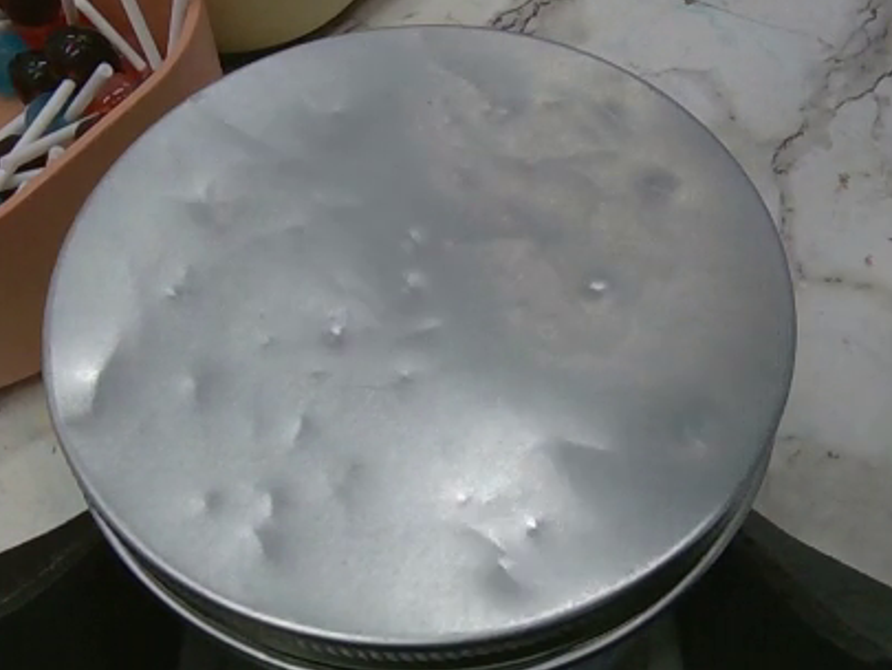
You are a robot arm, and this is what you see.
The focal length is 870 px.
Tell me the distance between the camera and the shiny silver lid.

Maybe 3.6 inches.

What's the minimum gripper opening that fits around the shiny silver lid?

That'd be about 3.1 inches.

